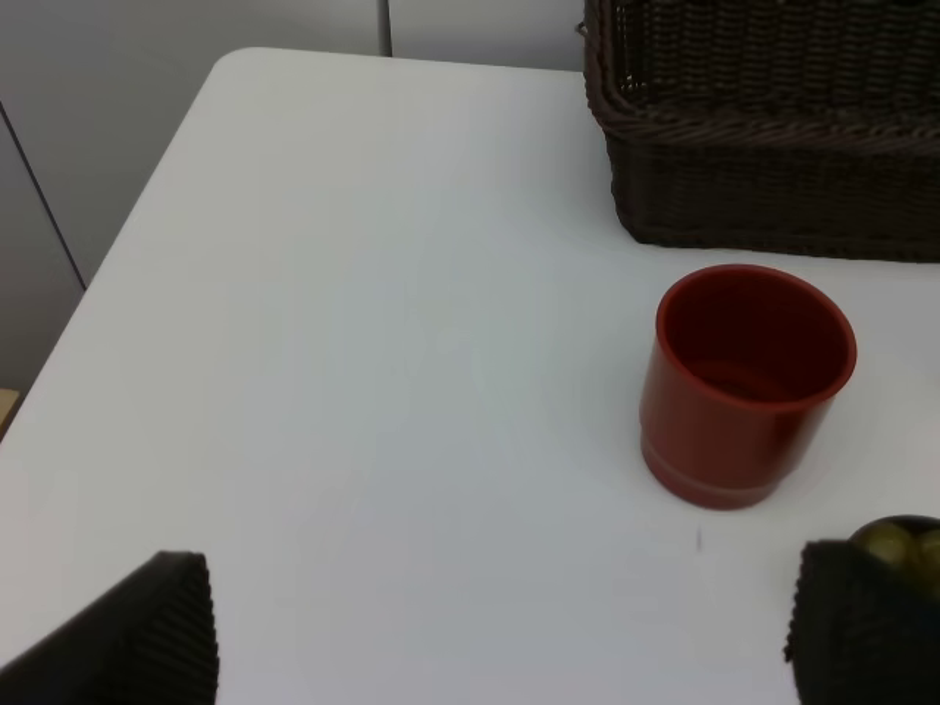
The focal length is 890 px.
Where, left or right, would the red cup be in a top-bottom flipped copy of the picture?
1: right
2: left
Answer: 1
In a selfie-style mirrored version of this photo, is the red cup on the left side?
1: yes
2: no
Answer: 1
